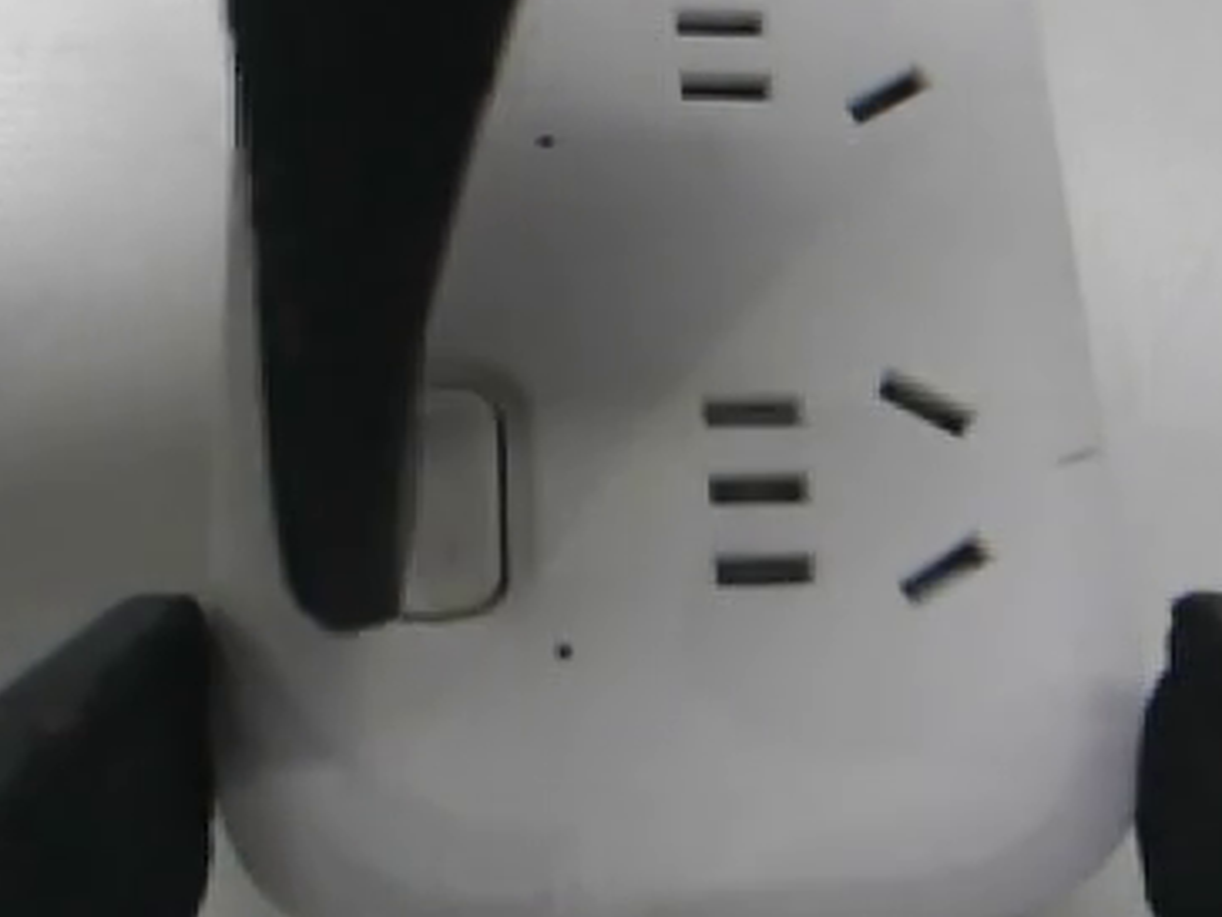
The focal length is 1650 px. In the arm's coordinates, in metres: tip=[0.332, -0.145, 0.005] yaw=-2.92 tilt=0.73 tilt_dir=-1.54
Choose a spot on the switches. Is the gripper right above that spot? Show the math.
Switches: pixel (454, 498)
Spot straight below the gripper: (699, 782)
Offset right in the picture ~ -0.019 m
Offset up in the picture ~ 0.020 m
Picture right, in the arm's axes = (cos(yaw), sin(yaw)) = (cos(-2.92), sin(-2.92)) = (-0.976, -0.220)
Picture up, in the arm's axes = (-sin(yaw), cos(yaw)) = (0.220, -0.976)
Move = offset right * picture right + offset up * picture up = -0.019 * (-0.976, -0.220) + 0.020 * (0.220, -0.976) = (0.023, -0.015) m
Target = tip + move = (0.332, -0.145) + (0.023, -0.015) = (0.355, -0.160) m
Distance to move = sqrt(0.023**2 + (-0.015)**2) = 0.027 m
Lined up (within 0.02 m)? 0.027 >= 0.02, so no
